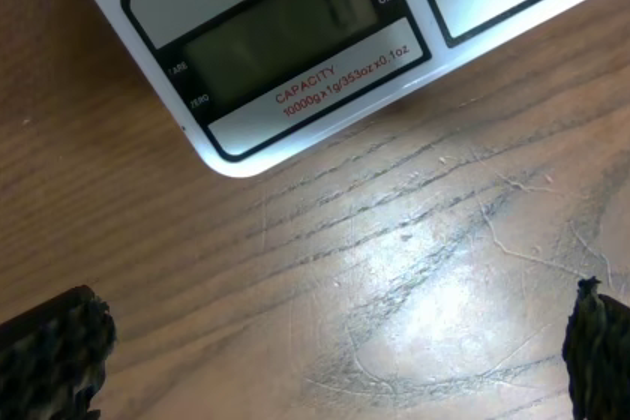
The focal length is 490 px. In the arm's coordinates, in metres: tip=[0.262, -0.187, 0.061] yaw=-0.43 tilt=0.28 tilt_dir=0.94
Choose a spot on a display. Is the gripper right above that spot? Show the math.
Display: at (300, 21)
Spot straight below the gripper: (327, 209)
Error right in the image ≈ -0.009 m
Error up in the image ≈ 0.061 m
Image right, in the arm's axes = (cos(yaw), sin(yaw)) = (cos(-0.43), sin(-0.43)) = (0.909, -0.417)
Image up, in the arm's axes = (-sin(yaw), cos(yaw)) = (0.417, 0.909)
Move = error right · image right + error up · image up = -0.009 · (0.909, -0.417) + 0.061 · (0.417, 0.909) = (0.017, 0.059) m
Goal = tip + move = (0.262, -0.187) + (0.017, 0.059) = (0.279, -0.128) m
Distance to move = √(0.017² + 0.059²) = 0.061 m
Lined up (within 0.02 m)? 0.061 ≥ 0.02, so no
